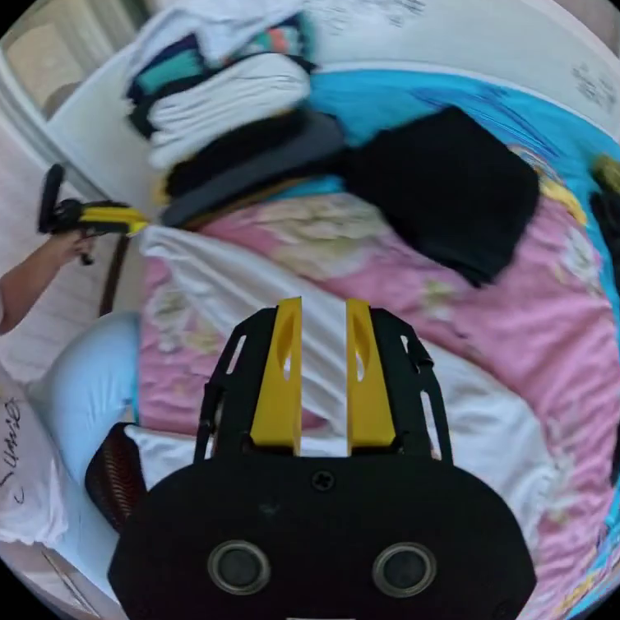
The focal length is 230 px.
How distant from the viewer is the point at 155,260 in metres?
0.36

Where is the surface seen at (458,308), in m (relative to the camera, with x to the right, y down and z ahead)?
(0.184, 0.000, 0.251)

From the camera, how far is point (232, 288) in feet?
0.99

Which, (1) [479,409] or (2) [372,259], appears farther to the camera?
(2) [372,259]

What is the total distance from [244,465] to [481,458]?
0.29m

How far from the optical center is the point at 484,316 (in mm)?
239

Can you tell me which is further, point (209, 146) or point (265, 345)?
point (209, 146)

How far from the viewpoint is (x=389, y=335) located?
0.09 meters

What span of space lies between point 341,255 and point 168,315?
0.27 metres

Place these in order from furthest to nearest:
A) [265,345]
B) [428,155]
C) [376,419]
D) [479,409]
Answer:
[428,155], [479,409], [265,345], [376,419]

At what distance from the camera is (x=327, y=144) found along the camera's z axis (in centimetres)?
29.9

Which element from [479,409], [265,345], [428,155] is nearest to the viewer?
[265,345]

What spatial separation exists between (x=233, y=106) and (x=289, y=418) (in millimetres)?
408

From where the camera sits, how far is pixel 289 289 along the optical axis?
292 millimetres

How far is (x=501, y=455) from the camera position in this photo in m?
0.19

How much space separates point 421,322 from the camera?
0.844ft

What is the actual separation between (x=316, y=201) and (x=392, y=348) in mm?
310

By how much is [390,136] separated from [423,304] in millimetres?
288

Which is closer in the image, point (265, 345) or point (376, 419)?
point (376, 419)

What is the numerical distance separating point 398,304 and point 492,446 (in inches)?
8.52

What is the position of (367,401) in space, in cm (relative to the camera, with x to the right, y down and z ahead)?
(1.8, 2.9, 6.9)

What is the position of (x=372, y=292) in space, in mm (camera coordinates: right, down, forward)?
(77, -22, 281)

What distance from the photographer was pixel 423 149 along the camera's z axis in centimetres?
27.2
